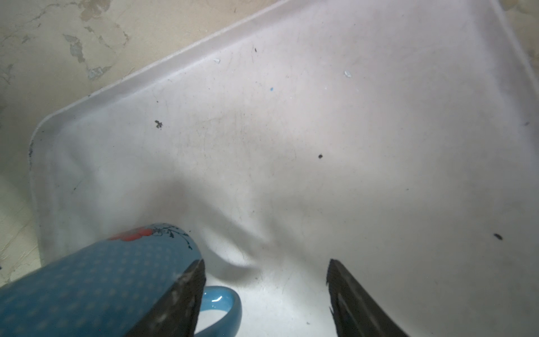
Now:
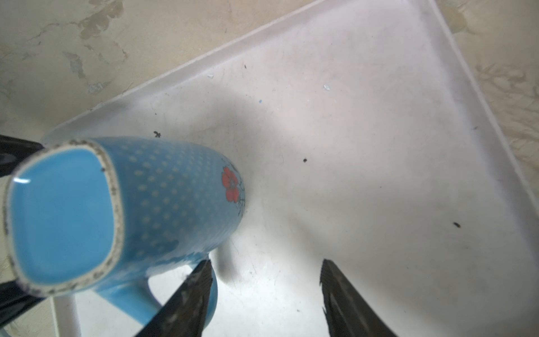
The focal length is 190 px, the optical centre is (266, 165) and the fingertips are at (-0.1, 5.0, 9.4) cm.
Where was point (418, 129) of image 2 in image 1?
[455, 124]
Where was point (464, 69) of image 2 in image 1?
[517, 53]
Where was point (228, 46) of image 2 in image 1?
[235, 27]
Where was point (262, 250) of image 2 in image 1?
[269, 254]
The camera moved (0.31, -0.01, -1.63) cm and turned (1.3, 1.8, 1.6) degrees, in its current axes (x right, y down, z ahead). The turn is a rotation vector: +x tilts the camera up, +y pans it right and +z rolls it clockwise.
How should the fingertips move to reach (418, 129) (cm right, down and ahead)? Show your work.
Match in image 1: (455, 124)
Lens distortion: small
Without the rotation = (455, 124) rotated by (-1.3, -1.8, -1.6) degrees = (442, 125)
Parallax in x = 442 - 418 = 24 px
Pixels from centre = 442 - 266 = 176 px
Depth = (focal length × move right - pixels from centre × move ahead) / parallax = (190 × 0.31 - 176 × (-1.63)) / 24 = (58.9 - (-286.88)) / 24 = 345.78 / 24 = 14.4 cm
Right of the camera ≈ 11.6 cm
Down from the camera ≈ -2.6 cm
From the fingertips = (right, down, depth) - fingertips = (11.6, -2.6, 14.4) - (-0.1, 5.0, 9.4) = (11.7, -7.6, 5.0) cm
Between the fingers? no
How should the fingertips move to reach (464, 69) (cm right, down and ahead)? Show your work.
Match in image 1: (517, 53)
Lens distortion: small
Without the rotation = (517, 53) rotated by (-1.3, -1.8, -1.6) degrees = (495, 56)
Parallax in x = 495 - 464 = 31 px
Pixels from centre = 495 - 266 = 229 px
Depth = (focal length × move right - pixels from centre × move ahead) / parallax = (190 × 0.31 - 229 × (-1.63)) / 31 = (58.9 - (-373.27)) / 31 = 432.17 / 31 = 13.9 cm
Right of the camera ≈ 14.6 cm
Down from the camera ≈ -6.6 cm
From the fingertips = (right, down, depth) - fingertips = (14.6, -6.6, 13.9) - (-0.1, 5.0, 9.4) = (14.7, -11.6, 4.5) cm
Between the fingers? no
